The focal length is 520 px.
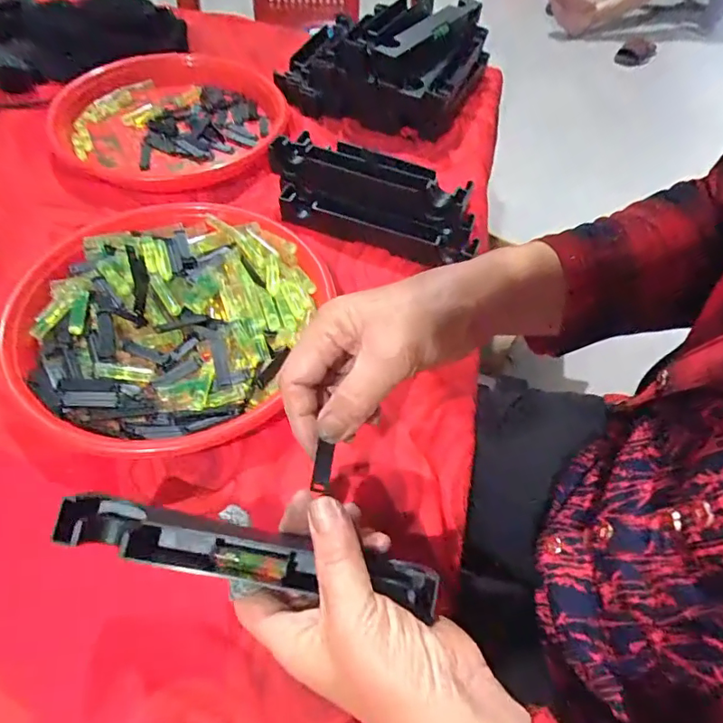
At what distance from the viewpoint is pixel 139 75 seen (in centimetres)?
61.8

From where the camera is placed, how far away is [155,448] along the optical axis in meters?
0.35

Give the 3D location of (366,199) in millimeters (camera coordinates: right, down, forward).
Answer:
(5, -151, 482)

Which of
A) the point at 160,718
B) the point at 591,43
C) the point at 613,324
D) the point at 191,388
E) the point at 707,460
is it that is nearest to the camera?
the point at 707,460

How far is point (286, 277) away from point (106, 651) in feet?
0.96

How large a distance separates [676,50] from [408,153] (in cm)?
237.2

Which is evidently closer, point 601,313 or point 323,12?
point 601,313

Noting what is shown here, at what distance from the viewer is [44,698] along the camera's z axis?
0.29m

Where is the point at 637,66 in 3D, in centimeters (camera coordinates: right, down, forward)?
(117.9, -126.0, 220.7)

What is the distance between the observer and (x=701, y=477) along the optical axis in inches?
9.07

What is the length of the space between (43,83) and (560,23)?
91.93 inches

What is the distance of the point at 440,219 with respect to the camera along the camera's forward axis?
47.9 centimetres

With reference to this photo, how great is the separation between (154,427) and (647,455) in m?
0.32

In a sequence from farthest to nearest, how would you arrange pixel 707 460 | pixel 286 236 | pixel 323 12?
pixel 323 12
pixel 286 236
pixel 707 460

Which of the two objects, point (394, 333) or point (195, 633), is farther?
point (195, 633)

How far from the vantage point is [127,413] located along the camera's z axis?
1.229 ft

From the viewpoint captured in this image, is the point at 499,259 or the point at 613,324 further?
the point at 613,324

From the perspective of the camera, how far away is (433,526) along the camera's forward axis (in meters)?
0.36

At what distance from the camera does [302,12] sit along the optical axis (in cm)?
120.4

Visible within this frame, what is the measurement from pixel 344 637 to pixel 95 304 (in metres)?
0.33

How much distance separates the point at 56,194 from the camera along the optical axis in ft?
1.70

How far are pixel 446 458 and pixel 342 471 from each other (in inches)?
3.27

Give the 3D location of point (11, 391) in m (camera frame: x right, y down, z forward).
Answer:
(-0.251, 0.022, 0.371)
